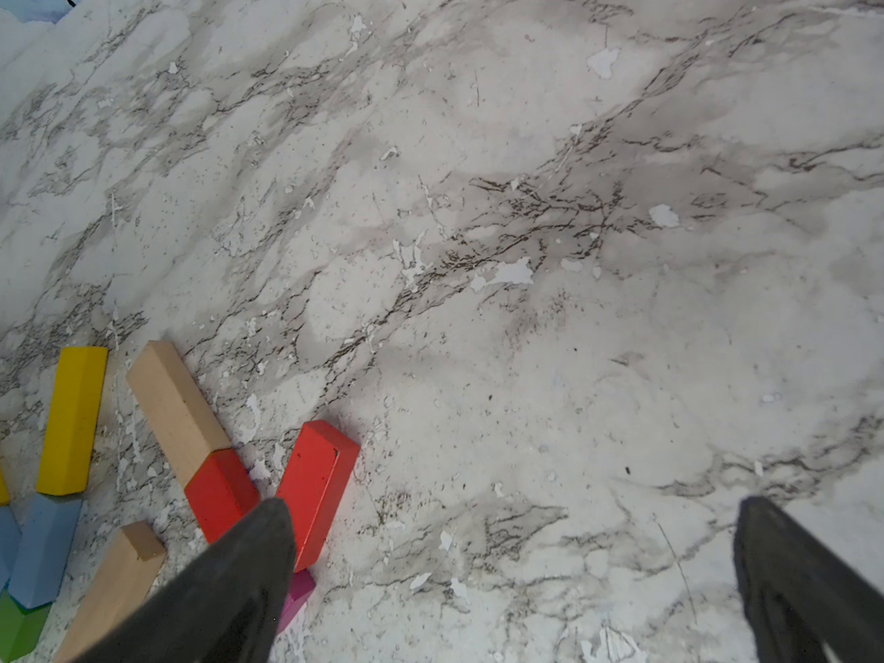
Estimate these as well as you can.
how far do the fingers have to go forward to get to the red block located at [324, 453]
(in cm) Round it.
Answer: approximately 10 cm
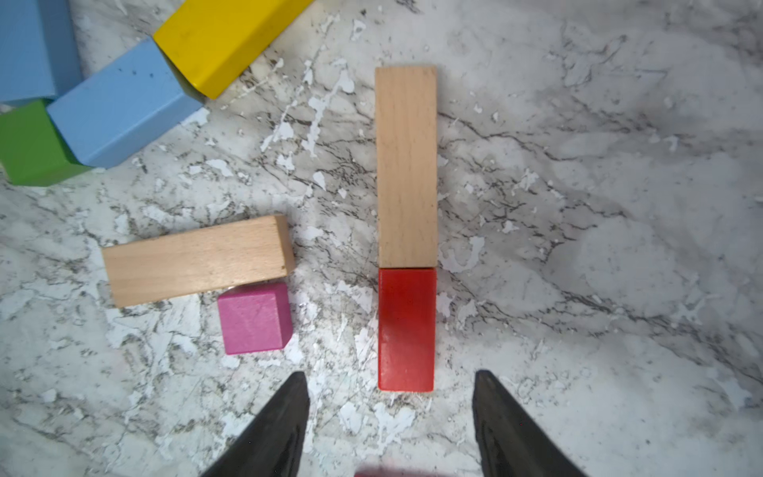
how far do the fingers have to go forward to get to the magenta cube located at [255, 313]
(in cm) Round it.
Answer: approximately 4 cm
